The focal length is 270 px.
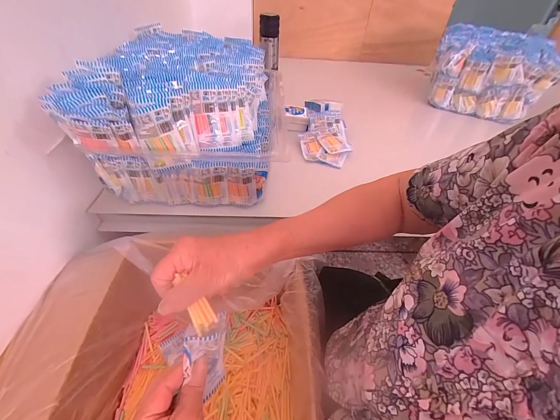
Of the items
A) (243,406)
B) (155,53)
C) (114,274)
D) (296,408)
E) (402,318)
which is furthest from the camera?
(155,53)

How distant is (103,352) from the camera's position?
0.34 metres

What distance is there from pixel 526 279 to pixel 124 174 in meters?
0.50

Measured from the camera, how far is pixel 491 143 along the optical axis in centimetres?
25.2

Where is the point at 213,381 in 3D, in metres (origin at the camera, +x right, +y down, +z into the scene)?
(-0.074, 0.192, 0.301)

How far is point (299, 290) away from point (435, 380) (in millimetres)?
200

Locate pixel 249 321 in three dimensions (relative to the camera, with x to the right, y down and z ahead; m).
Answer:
(-0.056, 0.206, 0.499)

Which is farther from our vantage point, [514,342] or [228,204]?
[228,204]

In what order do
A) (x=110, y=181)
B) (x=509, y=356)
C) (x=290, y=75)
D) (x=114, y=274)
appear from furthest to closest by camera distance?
(x=290, y=75), (x=110, y=181), (x=114, y=274), (x=509, y=356)

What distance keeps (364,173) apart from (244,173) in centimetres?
79.3

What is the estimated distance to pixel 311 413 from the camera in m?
0.27

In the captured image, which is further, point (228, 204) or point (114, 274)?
point (228, 204)

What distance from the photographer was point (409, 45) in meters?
1.35

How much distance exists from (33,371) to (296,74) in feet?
4.95

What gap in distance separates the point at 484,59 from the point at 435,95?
0.15 m

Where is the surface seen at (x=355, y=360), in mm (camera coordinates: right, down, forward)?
(84, 166, 297)

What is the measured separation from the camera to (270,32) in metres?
0.87

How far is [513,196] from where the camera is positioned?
21.1 cm

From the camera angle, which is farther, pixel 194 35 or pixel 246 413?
pixel 194 35

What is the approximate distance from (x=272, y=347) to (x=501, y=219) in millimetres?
387

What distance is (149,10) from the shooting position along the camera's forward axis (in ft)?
3.04

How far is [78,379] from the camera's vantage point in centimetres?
29.2

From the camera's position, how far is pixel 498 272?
0.19 meters
